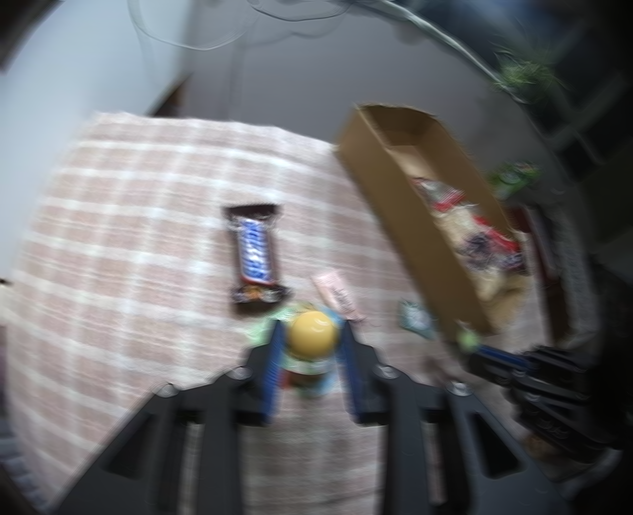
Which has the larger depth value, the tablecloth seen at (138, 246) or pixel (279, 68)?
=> pixel (279, 68)
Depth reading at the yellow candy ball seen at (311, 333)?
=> 4.5 inches
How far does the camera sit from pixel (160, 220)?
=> 6.4 inches
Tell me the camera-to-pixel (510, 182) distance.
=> 25.9 inches
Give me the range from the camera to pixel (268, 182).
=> 8.1 inches
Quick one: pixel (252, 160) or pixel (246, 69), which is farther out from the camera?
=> pixel (246, 69)
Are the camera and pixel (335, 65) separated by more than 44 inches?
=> nope
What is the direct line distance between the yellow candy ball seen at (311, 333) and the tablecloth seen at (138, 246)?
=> 5.6 inches
